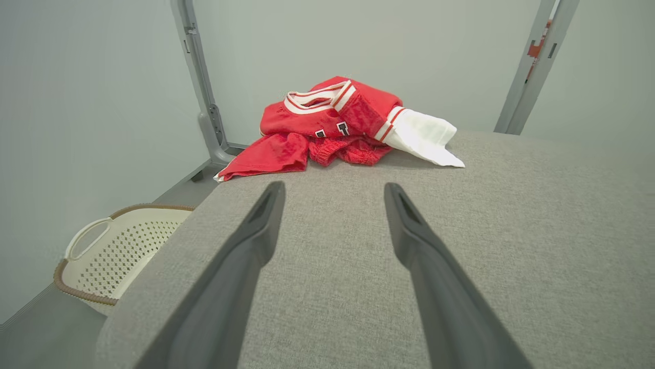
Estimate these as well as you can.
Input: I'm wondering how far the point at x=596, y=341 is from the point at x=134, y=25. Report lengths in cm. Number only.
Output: 92.4
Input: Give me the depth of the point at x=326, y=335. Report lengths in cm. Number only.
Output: 18.7
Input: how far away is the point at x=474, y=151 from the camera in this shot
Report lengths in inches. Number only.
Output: 15.0
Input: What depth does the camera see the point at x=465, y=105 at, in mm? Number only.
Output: 717
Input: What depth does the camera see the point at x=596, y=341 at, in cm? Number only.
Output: 17.2
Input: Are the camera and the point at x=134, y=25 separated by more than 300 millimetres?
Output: yep
